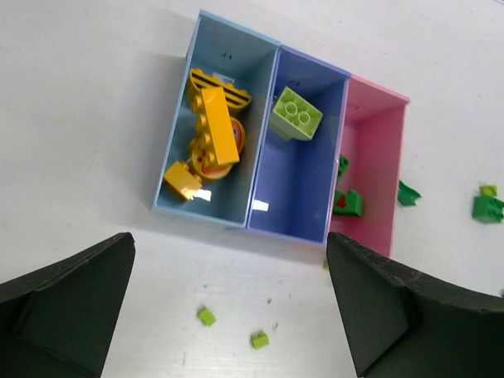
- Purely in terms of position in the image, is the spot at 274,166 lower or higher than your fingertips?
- Higher
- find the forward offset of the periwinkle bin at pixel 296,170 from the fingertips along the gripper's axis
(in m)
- Approx. 0.171 meters
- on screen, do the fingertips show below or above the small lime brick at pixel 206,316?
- Above
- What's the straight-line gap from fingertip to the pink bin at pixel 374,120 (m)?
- Approx. 0.292 meters
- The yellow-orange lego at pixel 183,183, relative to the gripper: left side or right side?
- Left
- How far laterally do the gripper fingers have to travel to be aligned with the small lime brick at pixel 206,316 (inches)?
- 1.1 inches left
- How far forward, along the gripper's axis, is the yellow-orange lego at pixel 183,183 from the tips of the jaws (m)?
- Approx. 0.113 meters
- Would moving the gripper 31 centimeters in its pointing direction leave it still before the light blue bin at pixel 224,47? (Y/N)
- N
